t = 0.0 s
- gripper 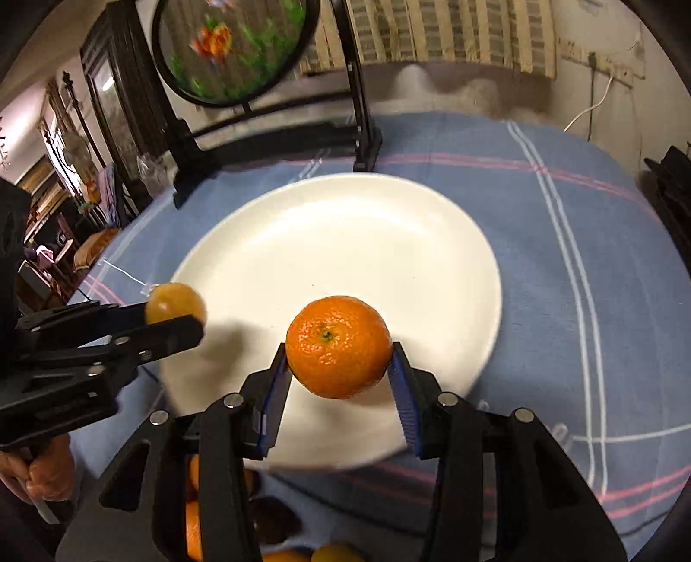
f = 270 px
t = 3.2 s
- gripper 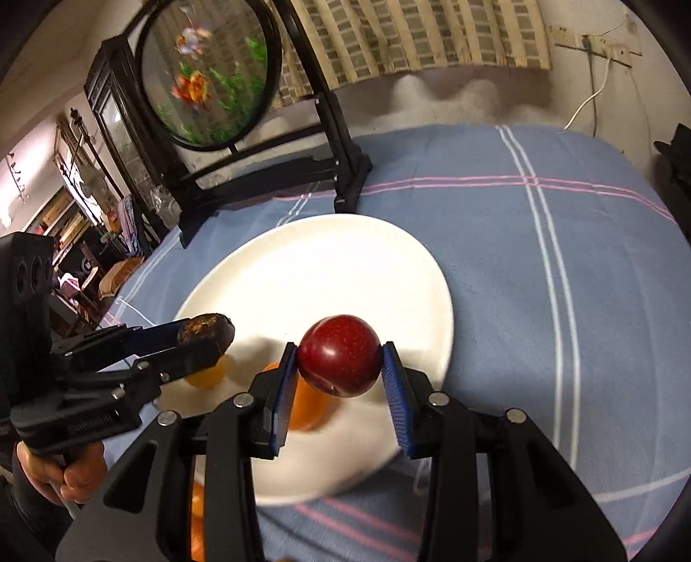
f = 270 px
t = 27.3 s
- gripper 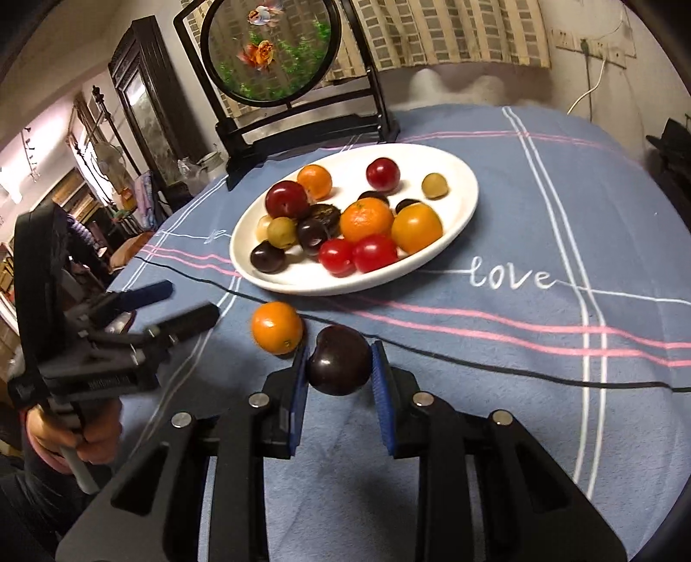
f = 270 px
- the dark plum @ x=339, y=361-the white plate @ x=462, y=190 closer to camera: The dark plum
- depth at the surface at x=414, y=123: 42.2 cm
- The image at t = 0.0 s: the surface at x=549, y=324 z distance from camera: 13.5 cm
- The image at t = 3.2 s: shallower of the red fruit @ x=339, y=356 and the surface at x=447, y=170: The red fruit @ x=339, y=356
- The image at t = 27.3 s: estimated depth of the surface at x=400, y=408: 7.6 cm
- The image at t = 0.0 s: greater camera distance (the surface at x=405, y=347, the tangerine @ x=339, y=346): The surface at x=405, y=347
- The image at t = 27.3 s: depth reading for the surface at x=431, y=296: 18.0 cm
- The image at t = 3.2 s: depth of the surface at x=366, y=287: 21.3 cm
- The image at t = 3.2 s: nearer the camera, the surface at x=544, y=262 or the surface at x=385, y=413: The surface at x=385, y=413
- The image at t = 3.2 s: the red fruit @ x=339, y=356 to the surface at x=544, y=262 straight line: 17.5 cm
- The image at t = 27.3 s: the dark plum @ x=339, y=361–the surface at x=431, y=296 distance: 10.3 cm
